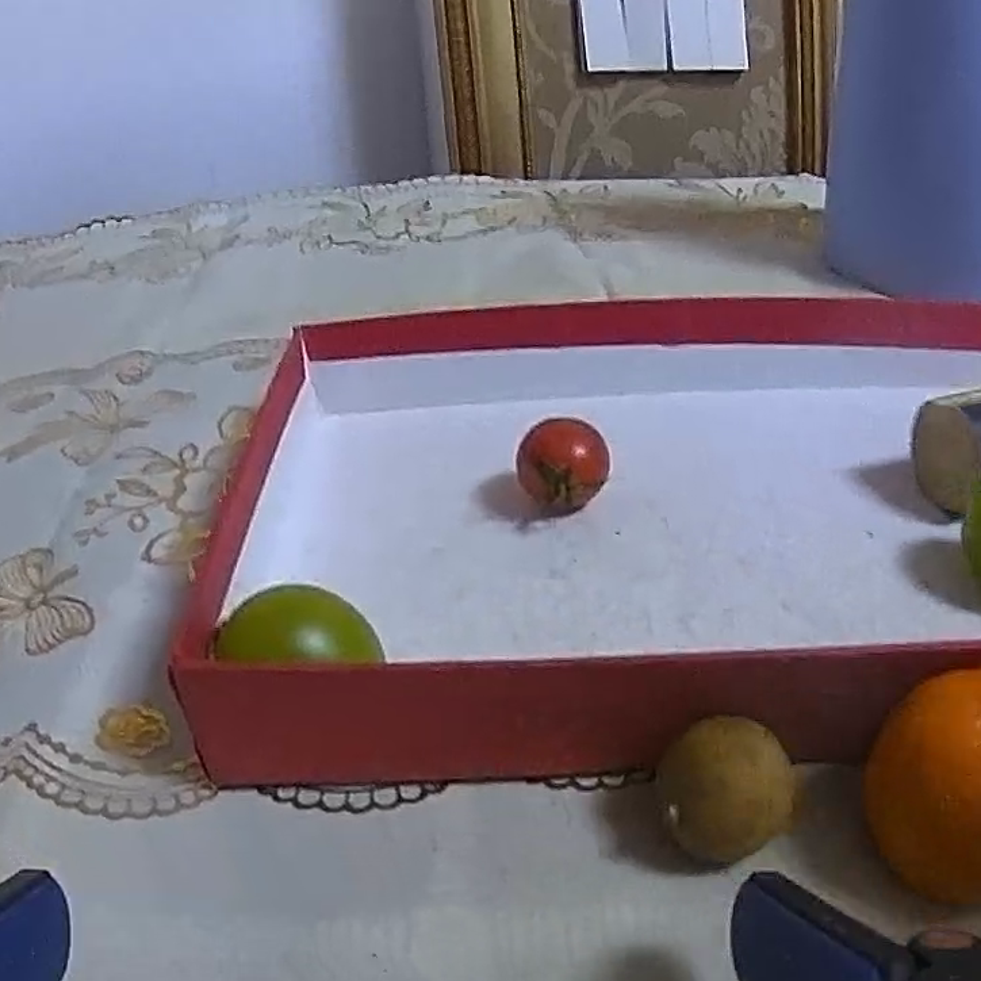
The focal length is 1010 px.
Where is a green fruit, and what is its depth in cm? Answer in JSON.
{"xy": [291, 624], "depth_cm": 20.3}
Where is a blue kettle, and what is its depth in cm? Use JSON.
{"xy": [974, 184], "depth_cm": 36.8}
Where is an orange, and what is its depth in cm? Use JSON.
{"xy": [974, 770], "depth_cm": 15.1}
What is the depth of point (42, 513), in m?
0.320
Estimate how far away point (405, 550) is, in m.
0.277
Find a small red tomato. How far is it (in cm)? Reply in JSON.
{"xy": [562, 464], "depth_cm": 26.7}
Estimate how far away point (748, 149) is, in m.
0.880
